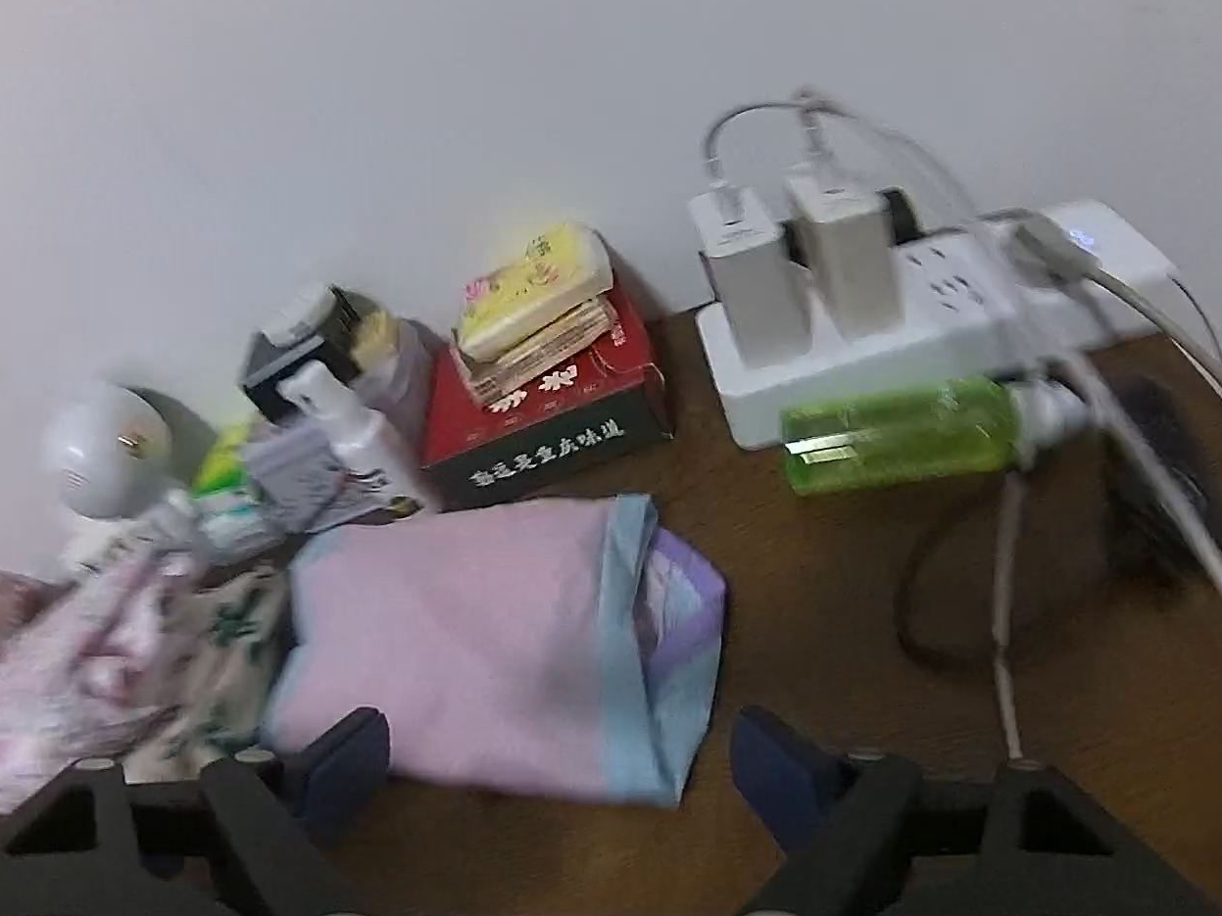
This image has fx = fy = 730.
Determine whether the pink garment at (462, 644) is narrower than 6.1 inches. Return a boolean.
true

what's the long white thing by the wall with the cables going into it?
it's a power strip with chargers plugged into it.

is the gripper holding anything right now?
no, nothing

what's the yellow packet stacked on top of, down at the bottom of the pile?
a red and dark green box

